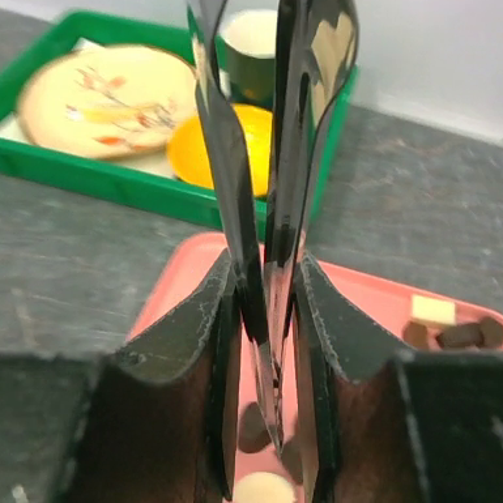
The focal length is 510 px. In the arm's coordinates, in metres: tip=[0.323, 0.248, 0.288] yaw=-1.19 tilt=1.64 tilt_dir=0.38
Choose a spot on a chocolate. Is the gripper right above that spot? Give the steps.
Chocolate: at (255, 438)
Going straight down, the gripper lands at: (260, 502)
Offset right in the image: about -0.004 m
Offset up in the image: about 0.036 m
Image right, in the arm's axes = (cos(yaw), sin(yaw)) = (cos(-1.19), sin(-1.19)) = (0.372, -0.928)
Image up, in the arm's axes = (-sin(yaw), cos(yaw)) = (0.928, 0.372)
Move = offset right * image right + offset up * image up = -0.004 * (0.372, -0.928) + 0.036 * (0.928, 0.372) = (0.032, 0.017) m
New position = tip + move = (0.323, 0.248) + (0.032, 0.017) = (0.355, 0.265) m
Distance to move = sqrt(0.032^2 + 0.017^2) = 0.036 m
Lined up (within 0.02 m)? 0.036 >= 0.02, so no
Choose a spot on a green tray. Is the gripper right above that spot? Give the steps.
Green tray: at (89, 177)
Going straight down, the gripper lands at: (260, 502)
Offset right in the image: about -0.162 m
Offset up in the image: about 0.257 m
Image right, in the arm's axes = (cos(yaw), sin(yaw)) = (cos(-1.19), sin(-1.19)) = (0.372, -0.928)
Image up, in the arm's axes = (-sin(yaw), cos(yaw)) = (0.928, 0.372)
Move = offset right * image right + offset up * image up = -0.162 * (0.372, -0.928) + 0.257 * (0.928, 0.372) = (0.178, 0.246) m
New position = tip + move = (0.323, 0.248) + (0.178, 0.246) = (0.501, 0.494) m
Distance to move = sqrt(0.178^2 + 0.246^2) = 0.304 m
Lined up (within 0.02 m)? 0.304 >= 0.02, so no
